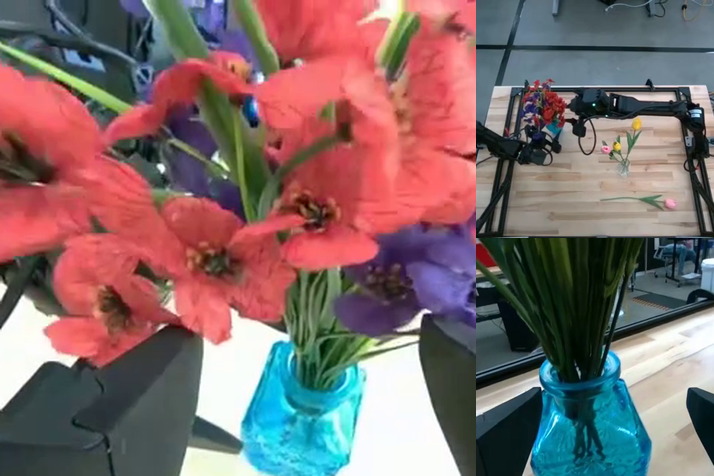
measured fingertip distance to the vase at 303,424 (millimetres):
182
